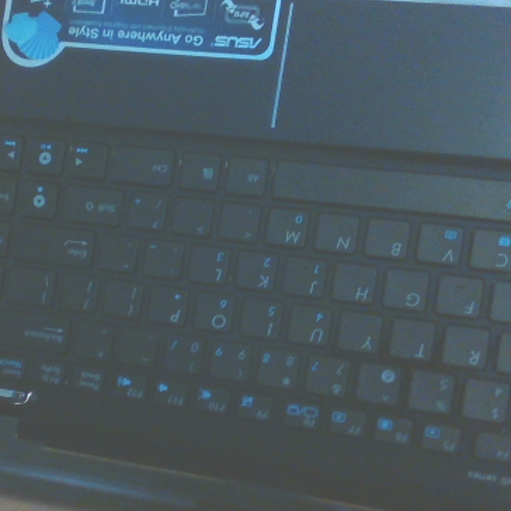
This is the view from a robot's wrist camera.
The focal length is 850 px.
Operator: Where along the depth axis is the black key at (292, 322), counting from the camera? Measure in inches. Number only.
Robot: 12.8
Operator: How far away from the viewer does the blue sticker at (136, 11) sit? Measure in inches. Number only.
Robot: 13.5
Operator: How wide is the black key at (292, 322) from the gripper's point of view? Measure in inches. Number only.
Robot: 0.6
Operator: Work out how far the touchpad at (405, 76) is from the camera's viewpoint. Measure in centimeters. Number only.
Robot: 32.2
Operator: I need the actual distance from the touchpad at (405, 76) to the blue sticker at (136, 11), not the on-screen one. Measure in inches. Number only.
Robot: 4.3
